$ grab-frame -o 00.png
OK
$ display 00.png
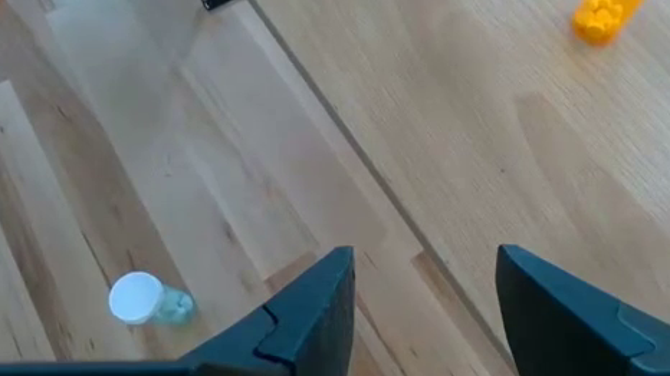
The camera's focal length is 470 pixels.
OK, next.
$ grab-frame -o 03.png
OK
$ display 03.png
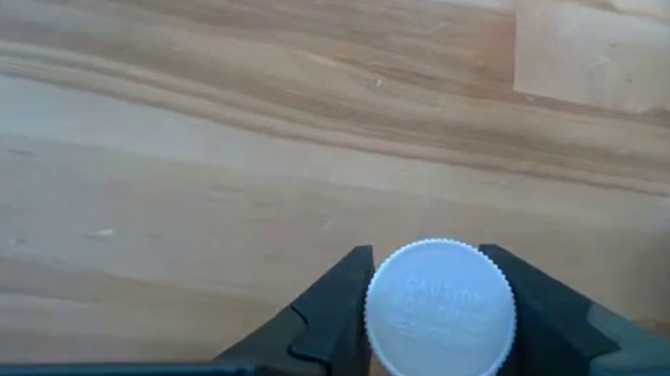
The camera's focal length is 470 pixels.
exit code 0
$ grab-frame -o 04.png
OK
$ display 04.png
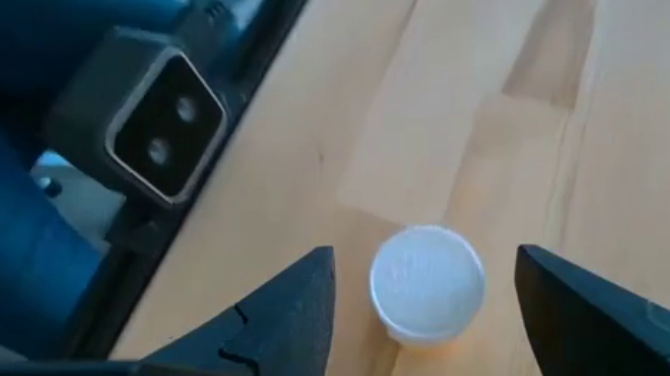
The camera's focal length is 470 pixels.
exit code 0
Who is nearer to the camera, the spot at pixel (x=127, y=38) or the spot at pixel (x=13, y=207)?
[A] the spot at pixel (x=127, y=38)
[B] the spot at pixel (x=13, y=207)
A
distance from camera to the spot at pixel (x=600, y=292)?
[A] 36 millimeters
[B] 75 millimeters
B
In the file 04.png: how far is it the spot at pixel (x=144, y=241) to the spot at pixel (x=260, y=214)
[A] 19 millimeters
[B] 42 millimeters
B
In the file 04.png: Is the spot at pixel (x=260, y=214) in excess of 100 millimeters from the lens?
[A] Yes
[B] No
A
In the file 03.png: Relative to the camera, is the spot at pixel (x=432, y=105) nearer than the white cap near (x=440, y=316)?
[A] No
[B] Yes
A
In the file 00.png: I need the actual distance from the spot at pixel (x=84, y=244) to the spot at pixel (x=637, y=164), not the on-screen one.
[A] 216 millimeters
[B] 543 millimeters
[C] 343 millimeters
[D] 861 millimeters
C
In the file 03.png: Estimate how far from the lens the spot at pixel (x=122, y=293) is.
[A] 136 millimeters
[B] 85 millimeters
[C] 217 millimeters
A
